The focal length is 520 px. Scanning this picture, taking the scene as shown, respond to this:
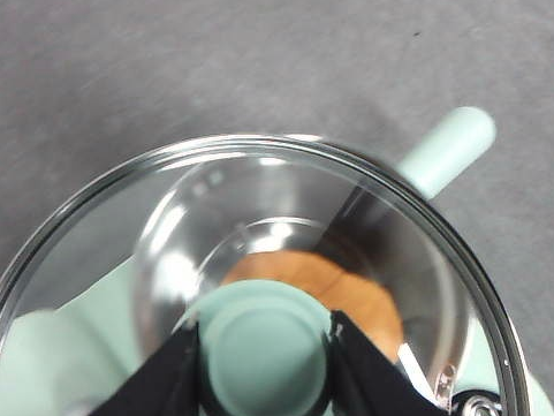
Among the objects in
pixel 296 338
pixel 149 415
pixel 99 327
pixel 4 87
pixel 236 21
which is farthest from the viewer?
pixel 236 21

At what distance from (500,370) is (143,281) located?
11.9 centimetres

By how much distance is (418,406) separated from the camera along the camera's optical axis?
8.2cm

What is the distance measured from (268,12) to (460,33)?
0.599ft

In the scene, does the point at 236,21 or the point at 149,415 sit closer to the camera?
the point at 149,415

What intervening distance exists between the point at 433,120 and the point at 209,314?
1.278ft

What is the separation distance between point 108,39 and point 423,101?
0.924 feet

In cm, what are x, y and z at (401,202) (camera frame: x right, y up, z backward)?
(4.1, 0.2, -17.3)

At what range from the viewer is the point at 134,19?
0.468m

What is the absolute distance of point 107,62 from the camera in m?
0.446

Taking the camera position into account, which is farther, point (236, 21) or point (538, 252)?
point (236, 21)

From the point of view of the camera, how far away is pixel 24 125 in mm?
416

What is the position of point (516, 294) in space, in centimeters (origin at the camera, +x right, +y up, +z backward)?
(18.1, -6.5, -40.2)

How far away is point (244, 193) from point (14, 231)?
0.271 m

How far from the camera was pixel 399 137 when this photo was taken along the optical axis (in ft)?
1.472

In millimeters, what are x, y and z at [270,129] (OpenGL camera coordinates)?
(-6, 66, -437)

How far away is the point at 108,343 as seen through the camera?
0.283m

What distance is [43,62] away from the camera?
440mm

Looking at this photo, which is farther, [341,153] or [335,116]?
[335,116]

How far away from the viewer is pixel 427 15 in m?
0.507

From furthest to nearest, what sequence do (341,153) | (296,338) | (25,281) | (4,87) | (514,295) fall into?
(4,87) > (514,295) > (341,153) > (25,281) > (296,338)

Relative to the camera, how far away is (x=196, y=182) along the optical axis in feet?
0.566

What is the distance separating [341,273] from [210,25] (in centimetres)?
35.2
